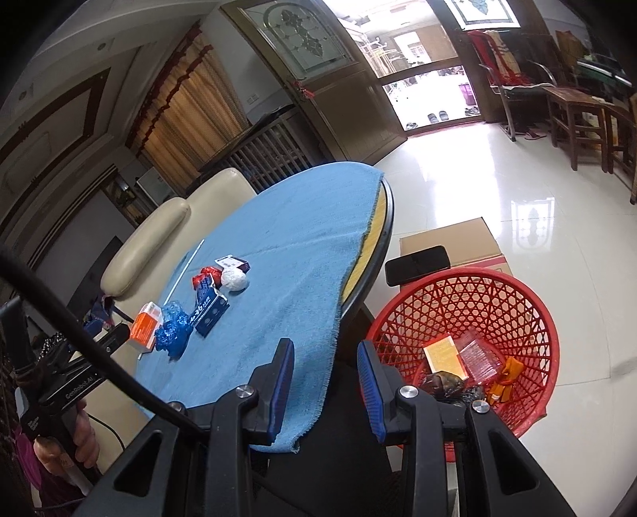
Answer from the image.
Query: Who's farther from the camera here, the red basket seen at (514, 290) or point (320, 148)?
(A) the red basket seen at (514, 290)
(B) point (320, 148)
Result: B
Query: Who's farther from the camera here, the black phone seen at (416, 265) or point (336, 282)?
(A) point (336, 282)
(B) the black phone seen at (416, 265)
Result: B
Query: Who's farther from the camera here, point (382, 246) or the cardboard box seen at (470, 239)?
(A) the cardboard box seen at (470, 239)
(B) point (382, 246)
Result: A
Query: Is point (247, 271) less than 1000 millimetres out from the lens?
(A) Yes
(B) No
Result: A
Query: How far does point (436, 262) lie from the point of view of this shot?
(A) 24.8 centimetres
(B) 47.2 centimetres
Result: B
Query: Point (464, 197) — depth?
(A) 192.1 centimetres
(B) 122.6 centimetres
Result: B
